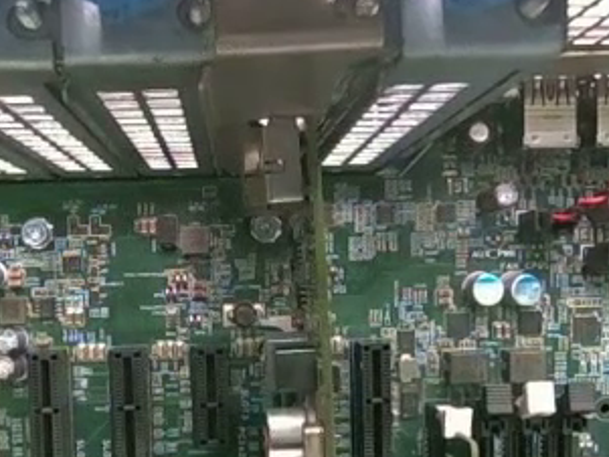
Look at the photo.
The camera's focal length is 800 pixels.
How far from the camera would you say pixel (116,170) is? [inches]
7.5 inches
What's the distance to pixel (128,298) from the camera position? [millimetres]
202 millimetres
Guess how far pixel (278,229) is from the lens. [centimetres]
20.5 centimetres
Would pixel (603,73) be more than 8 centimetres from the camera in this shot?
yes
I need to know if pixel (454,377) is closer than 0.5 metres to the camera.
yes
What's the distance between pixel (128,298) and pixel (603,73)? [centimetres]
12.7 centimetres
